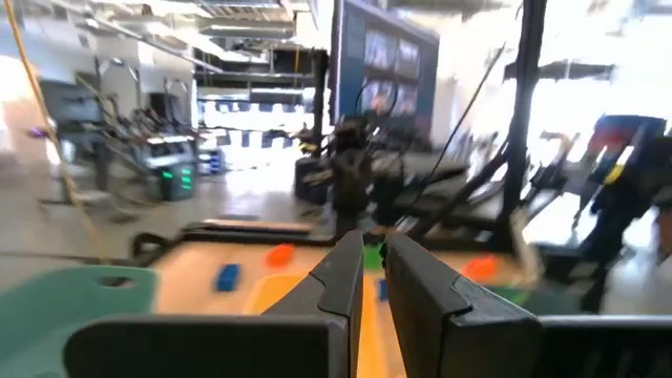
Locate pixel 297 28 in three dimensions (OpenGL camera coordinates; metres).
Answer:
(-0.607, 2.417, -5.004)

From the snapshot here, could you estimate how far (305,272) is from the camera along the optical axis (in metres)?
0.63

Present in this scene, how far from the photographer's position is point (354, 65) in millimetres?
1179

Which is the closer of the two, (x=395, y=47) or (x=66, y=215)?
(x=395, y=47)

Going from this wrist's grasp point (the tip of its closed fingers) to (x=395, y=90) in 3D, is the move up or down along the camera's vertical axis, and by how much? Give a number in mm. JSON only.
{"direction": "up", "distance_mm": 431}

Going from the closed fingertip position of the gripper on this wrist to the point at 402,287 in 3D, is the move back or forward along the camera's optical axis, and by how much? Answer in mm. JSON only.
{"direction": "back", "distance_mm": 26}

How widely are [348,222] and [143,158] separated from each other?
4.79 m

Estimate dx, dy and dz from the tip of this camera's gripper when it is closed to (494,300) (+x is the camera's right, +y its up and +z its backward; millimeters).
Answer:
(19, -1, 46)

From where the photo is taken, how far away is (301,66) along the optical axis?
519.6 centimetres

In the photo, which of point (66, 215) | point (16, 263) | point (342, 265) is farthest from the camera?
point (66, 215)

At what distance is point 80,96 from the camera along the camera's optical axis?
4015 mm

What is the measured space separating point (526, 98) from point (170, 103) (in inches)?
202.42

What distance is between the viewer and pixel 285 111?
5340 mm

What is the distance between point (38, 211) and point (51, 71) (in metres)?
1.61

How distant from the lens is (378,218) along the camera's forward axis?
1.04 m

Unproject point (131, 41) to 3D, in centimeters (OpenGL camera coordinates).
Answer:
(-274.0, 199.7, -445.2)

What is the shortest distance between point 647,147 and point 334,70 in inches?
33.37

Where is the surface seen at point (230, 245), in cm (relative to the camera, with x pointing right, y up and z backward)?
(-23.9, -11.7, -75.0)

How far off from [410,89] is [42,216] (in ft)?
13.69

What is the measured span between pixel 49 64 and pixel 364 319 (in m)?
5.08

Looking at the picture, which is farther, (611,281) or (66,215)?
(66,215)

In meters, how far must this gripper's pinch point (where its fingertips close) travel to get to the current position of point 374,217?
0.94

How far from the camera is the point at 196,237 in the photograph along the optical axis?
2.513ft

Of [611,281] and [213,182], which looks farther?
[213,182]

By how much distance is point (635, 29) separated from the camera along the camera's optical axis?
223.4 centimetres

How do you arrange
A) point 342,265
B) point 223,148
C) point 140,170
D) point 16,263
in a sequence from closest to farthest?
point 342,265
point 16,263
point 140,170
point 223,148

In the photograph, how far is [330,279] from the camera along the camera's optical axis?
0.241 ft
